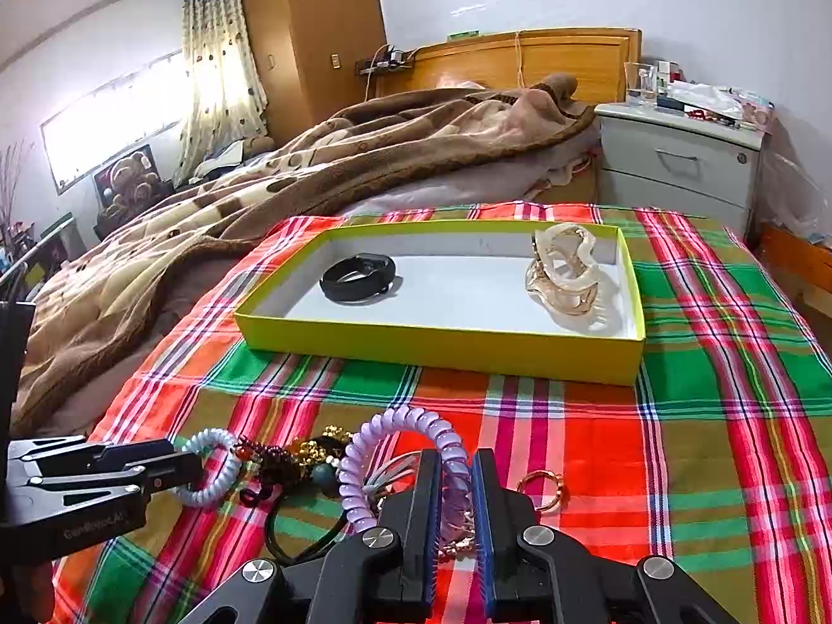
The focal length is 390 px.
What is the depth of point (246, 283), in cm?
35.9
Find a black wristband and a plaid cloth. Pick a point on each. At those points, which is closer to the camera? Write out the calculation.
Black wristband: at (376, 271), depth: about 29.1 cm
Plaid cloth: at (733, 462), depth: about 15.5 cm
Compare the depths: 15.5 < 29.1
Answer: plaid cloth
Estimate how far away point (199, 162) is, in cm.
182.8
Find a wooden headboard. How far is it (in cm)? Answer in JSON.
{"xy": [593, 55], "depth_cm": 90.7}
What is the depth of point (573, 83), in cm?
85.6
